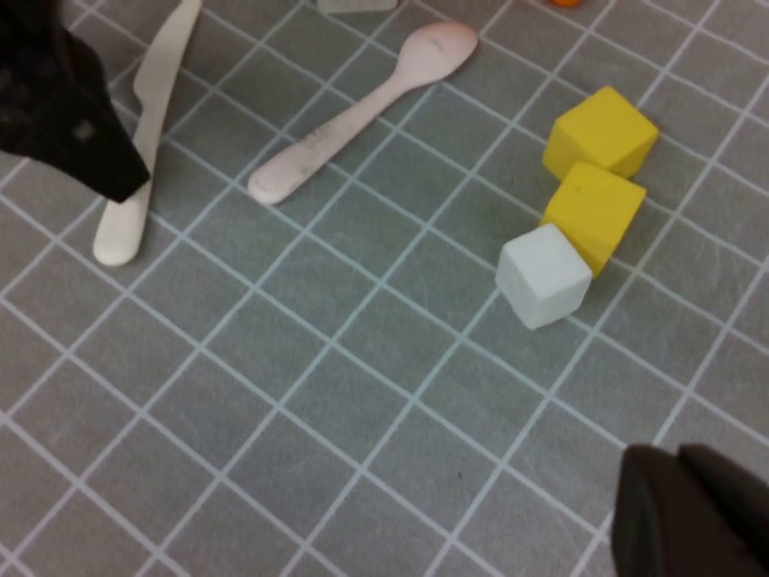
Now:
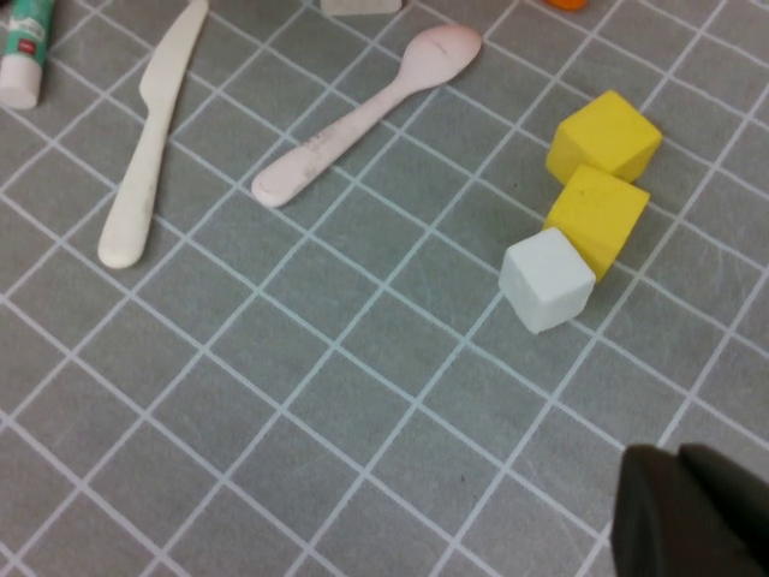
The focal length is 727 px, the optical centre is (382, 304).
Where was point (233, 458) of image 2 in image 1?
[230, 455]
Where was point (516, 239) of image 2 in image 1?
[512, 236]
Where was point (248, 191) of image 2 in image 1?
[244, 189]
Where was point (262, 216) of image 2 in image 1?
[259, 214]
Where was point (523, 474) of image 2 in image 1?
[520, 470]
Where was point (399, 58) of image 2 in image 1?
[395, 55]
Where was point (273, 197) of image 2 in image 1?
[269, 195]
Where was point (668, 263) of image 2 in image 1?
[665, 259]
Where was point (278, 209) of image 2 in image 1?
[274, 207]
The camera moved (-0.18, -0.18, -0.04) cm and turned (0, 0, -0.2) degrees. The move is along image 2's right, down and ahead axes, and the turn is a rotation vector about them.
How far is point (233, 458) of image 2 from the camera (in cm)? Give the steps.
In image 1: (230, 455)
Lens distortion: small
With the camera's turn undone = (230, 455) rotated by (0, 0, 0.2) degrees = (229, 454)
Parallax in x = 229 - 233 = -4 px, too small to triangulate
Depth by eye ≈ 33.4 cm
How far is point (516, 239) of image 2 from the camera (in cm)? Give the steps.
In image 1: (512, 236)
Lens distortion: small
With the camera's turn undone = (512, 236) rotated by (0, 0, 0.2) degrees = (512, 236)
Parallax in x = 512 - 516 = -4 px, too small to triangulate
Depth by eye ≈ 37.5 cm
